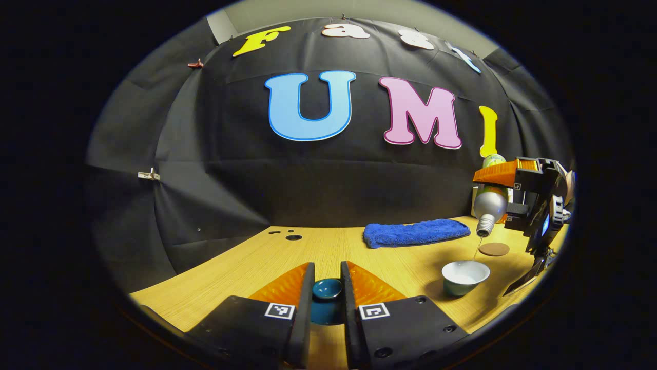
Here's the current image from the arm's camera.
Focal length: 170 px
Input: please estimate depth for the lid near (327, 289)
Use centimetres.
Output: 10.6
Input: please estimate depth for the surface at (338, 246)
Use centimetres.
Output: 44.1
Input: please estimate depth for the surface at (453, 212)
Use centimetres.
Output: 58.5
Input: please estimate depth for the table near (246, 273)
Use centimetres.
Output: 25.4
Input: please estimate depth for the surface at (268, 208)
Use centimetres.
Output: 60.0
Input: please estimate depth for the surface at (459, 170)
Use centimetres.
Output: 53.9
